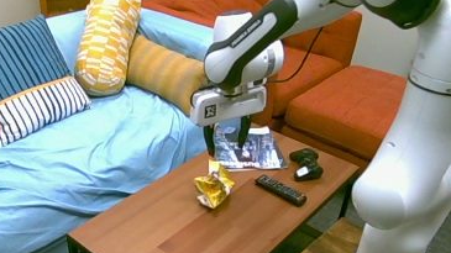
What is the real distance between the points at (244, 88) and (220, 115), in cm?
8.4
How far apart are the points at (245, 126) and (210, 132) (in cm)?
10.2
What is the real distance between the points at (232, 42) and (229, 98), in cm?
22.4
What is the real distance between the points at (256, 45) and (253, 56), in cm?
2.6
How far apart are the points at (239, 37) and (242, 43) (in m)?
0.014
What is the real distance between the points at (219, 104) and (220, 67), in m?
0.191
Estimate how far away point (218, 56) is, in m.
0.951
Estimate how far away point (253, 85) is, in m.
1.137
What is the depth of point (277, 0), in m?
0.826
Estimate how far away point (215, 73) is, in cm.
96.5
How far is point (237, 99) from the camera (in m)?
1.158
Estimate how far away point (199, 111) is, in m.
1.118
